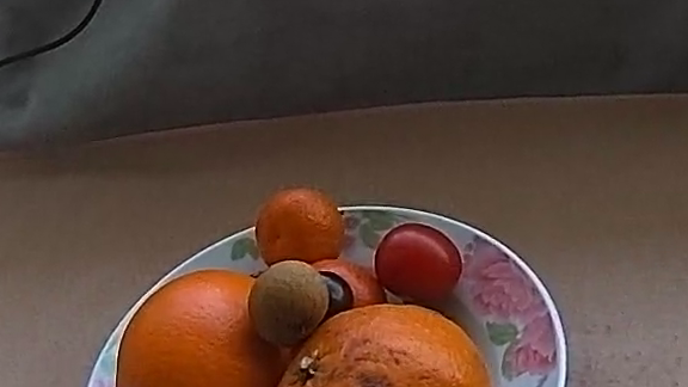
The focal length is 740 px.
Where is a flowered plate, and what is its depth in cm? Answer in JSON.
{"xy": [529, 326], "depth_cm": 26.5}
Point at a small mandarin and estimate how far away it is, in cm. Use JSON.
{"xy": [299, 227], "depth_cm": 29.2}
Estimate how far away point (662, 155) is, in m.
0.38
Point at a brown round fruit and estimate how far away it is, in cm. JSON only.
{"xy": [287, 302], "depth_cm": 22.8}
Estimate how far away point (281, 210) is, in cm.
29.5
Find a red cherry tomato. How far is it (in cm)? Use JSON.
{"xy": [418, 260], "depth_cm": 28.1}
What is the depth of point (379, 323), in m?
0.22
